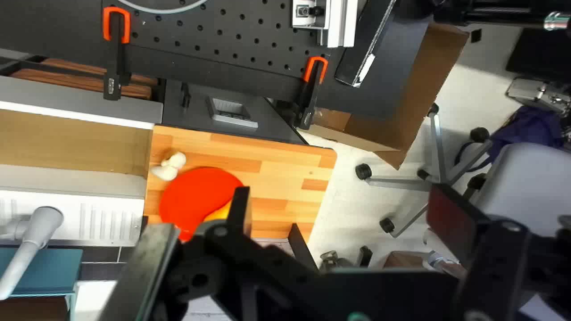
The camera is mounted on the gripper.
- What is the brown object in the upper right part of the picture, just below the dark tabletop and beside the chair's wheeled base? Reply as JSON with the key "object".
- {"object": "cardboard box"}
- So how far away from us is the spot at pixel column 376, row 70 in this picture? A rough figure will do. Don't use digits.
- Five hundred forty-eight millimetres
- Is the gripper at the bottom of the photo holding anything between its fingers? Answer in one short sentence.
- No, the gripper's fingers are open and do not appear to be holding anything.
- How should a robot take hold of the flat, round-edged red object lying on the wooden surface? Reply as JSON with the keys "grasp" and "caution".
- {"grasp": "pinch it by a free edge", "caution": "avoid knocking the small white object beside it"}
